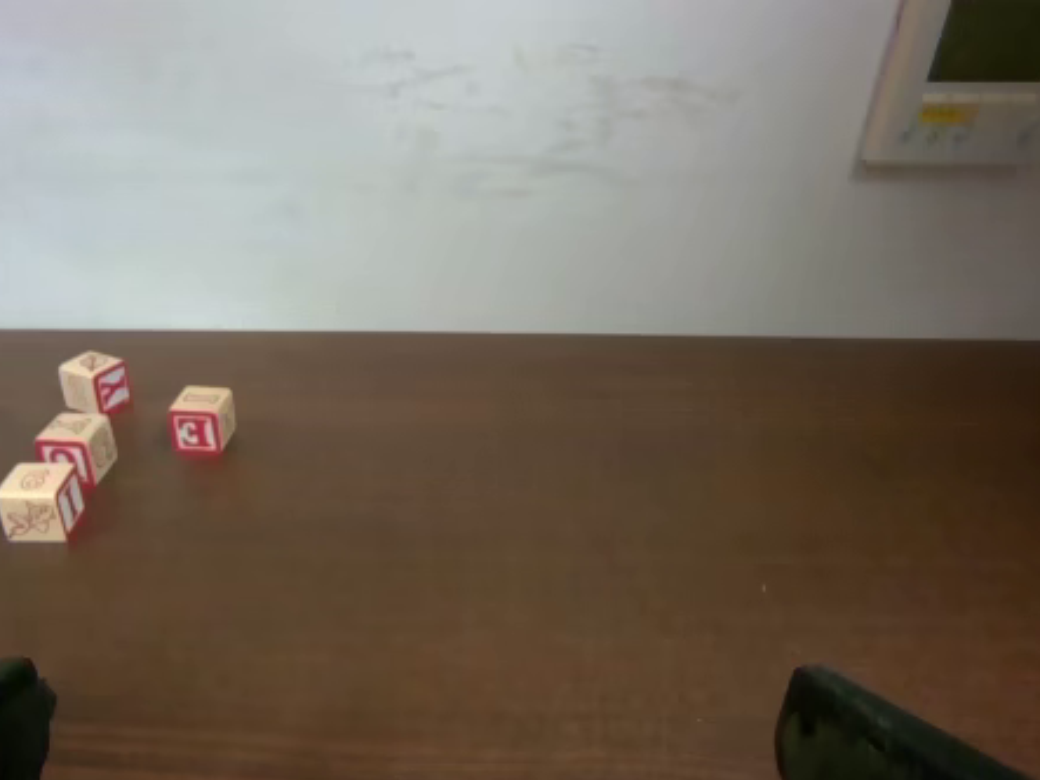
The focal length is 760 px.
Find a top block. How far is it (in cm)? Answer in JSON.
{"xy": [95, 374], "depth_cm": 48.7}
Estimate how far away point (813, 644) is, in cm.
33.3
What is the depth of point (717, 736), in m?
0.29
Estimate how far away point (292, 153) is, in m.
0.56
